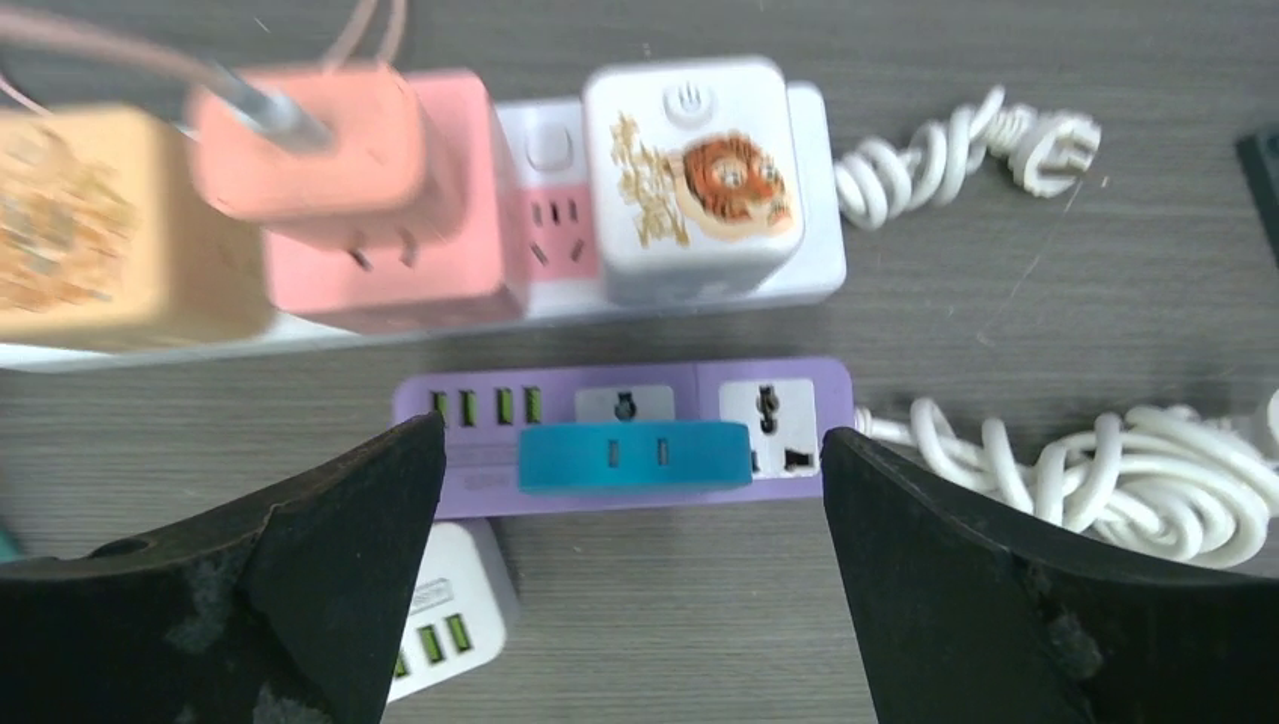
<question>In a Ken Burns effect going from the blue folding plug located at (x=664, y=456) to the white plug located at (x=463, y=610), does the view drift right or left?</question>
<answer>left</answer>
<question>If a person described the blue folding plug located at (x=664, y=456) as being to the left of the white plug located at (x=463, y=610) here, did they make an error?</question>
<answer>yes</answer>
